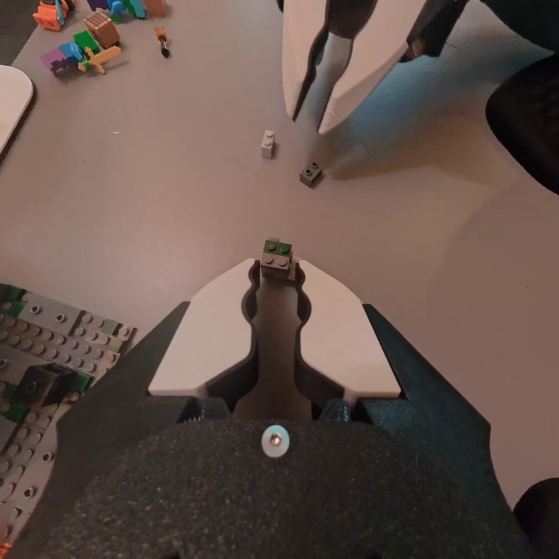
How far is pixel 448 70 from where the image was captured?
215 millimetres

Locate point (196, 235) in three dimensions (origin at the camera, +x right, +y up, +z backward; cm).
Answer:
(-5.9, 3.1, -16.5)

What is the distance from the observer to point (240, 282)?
4.13 inches

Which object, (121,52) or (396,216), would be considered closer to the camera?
(396,216)

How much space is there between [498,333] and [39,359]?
11.21 inches

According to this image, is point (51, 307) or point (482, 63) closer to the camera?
point (51, 307)

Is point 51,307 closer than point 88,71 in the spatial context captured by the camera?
Yes

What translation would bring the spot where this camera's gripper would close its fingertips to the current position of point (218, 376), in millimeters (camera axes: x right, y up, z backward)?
(-16, -36, 78)

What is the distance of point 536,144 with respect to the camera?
18.1 centimetres

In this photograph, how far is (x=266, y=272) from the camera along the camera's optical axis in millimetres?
143

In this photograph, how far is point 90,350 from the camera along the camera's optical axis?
140 millimetres

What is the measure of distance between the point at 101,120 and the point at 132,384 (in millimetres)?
222

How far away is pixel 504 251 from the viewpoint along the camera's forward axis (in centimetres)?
17.1

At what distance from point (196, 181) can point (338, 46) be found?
0.622 ft

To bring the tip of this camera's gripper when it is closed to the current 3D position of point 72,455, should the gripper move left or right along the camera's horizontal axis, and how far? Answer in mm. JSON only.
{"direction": "left", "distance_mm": 42}

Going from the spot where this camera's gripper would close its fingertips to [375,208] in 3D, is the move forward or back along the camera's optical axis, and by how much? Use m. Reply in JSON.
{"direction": "forward", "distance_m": 0.033}

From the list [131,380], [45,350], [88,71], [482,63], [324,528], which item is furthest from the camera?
[482,63]

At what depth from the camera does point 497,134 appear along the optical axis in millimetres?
196

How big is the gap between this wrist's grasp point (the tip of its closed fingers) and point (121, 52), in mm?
242

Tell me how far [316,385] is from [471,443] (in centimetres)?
3.7

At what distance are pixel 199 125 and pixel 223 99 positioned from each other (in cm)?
3.3

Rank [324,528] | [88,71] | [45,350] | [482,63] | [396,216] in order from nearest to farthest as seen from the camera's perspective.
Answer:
1. [324,528]
2. [45,350]
3. [396,216]
4. [88,71]
5. [482,63]

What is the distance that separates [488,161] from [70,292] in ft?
1.066

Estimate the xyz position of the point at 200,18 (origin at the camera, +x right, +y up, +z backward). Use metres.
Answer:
(-0.074, 0.245, -0.220)

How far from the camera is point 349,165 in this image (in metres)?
0.185

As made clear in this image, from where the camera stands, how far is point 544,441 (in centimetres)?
14.0

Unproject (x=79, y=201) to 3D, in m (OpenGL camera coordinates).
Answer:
(-0.143, 0.056, -0.168)
